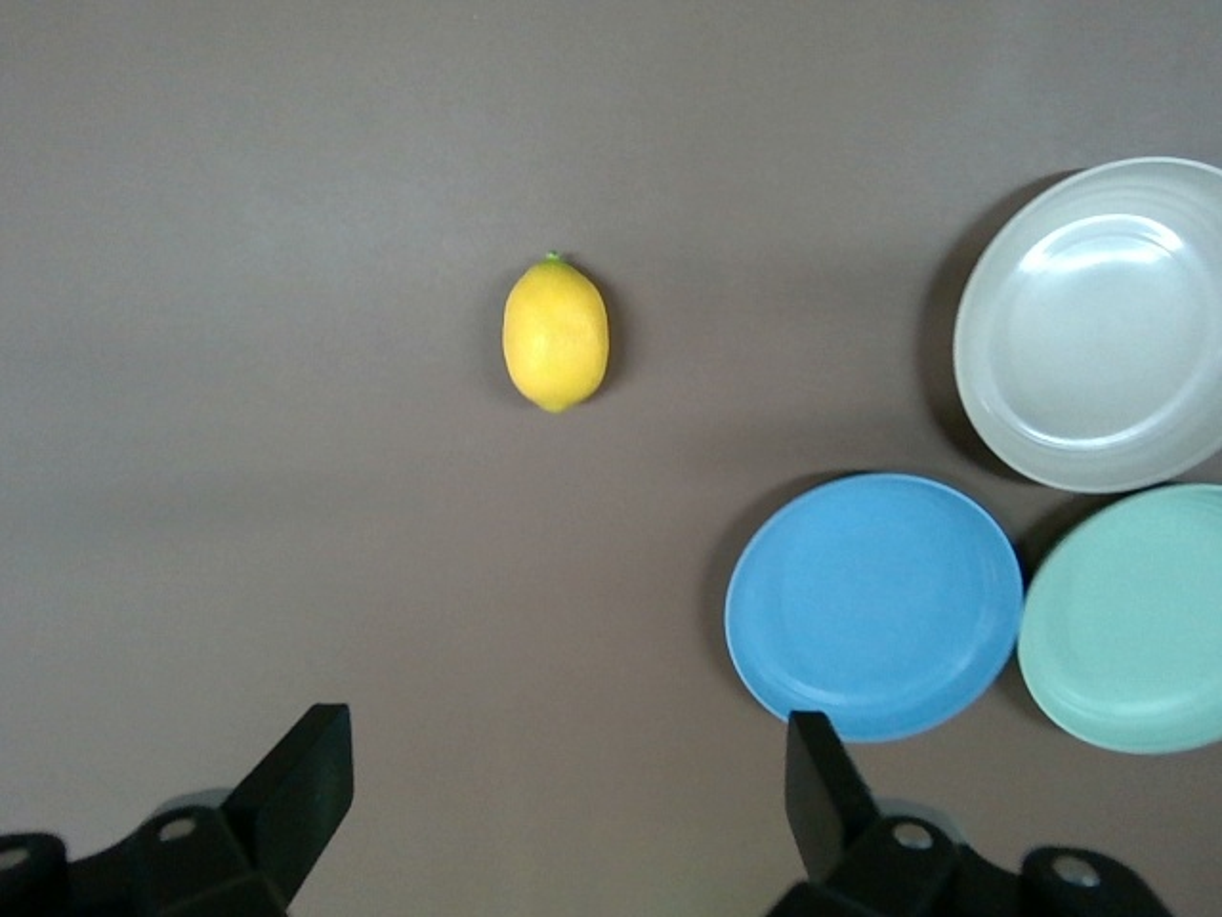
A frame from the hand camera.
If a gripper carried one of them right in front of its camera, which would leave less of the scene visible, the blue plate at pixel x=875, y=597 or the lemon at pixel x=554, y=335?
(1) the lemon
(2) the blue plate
2
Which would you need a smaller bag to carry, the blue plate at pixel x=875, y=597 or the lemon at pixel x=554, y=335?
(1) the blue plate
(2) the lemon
2
